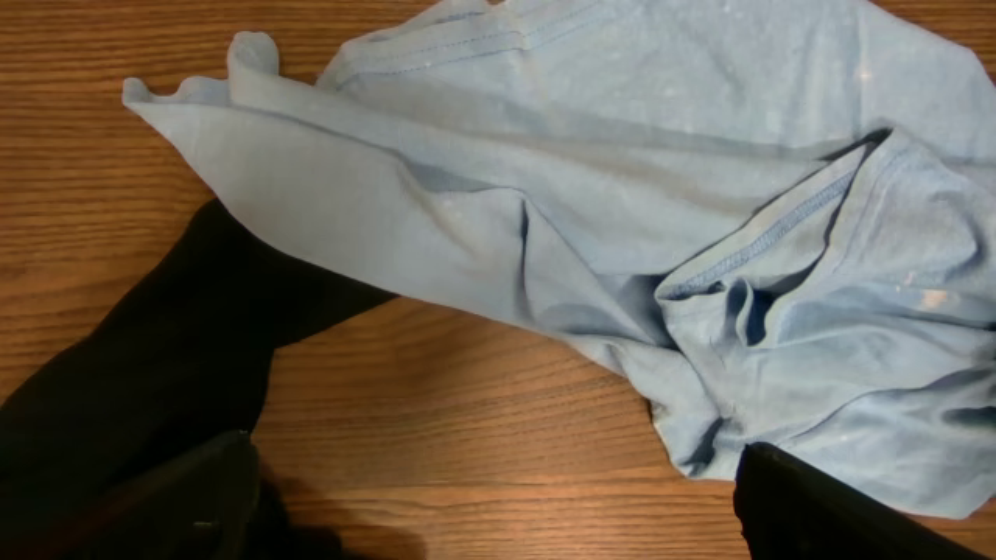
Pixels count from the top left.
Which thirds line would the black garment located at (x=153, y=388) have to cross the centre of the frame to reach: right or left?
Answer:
right
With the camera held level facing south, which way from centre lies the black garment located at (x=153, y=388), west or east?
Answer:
east
